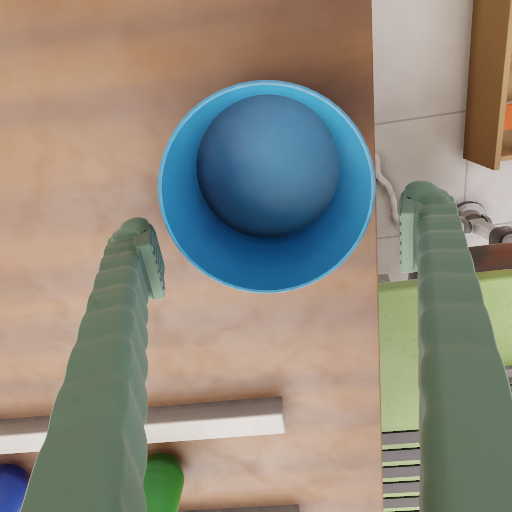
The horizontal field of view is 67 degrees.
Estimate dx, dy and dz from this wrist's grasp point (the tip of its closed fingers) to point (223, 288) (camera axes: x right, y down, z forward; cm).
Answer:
(-3.5, 3.8, 4.6)

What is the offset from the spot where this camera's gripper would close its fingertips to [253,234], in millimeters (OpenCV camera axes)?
(-14, 1, 18)

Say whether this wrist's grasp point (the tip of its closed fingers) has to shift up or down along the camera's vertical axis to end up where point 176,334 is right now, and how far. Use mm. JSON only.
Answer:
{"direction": "down", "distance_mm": 75}

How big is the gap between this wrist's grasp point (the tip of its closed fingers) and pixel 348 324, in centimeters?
10.2

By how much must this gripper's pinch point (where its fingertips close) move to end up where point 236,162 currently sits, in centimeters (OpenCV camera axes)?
(-2.4, -4.2, 0.0)

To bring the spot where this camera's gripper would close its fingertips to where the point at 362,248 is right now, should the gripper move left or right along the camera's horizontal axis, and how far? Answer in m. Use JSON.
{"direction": "right", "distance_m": 0.060}

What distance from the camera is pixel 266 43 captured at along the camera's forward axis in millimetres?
214

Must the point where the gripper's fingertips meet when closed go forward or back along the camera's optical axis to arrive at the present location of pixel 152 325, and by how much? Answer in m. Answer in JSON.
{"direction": "forward", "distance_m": 0.061}

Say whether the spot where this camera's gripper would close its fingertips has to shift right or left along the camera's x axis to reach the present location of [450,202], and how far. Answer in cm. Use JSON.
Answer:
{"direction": "right", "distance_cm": 8.5}

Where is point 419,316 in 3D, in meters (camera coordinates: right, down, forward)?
(0.053, 0.020, 0.125)

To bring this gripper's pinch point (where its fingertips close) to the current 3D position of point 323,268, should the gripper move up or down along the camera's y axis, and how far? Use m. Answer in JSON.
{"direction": "down", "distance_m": 0.021}

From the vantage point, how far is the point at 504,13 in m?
0.725

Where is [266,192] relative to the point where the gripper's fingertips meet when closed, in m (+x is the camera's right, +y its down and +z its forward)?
(-0.005, -0.025, 0.006)

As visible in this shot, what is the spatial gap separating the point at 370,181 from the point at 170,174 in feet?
0.310

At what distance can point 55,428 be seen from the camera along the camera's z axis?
9.0 cm

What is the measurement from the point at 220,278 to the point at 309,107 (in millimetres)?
109

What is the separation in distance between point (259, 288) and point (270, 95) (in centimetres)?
10.8

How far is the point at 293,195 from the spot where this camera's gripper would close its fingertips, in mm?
26

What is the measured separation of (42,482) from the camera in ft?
0.249

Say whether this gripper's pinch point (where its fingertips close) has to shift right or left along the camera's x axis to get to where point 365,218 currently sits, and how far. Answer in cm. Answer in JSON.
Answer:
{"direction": "right", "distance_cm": 4.0}
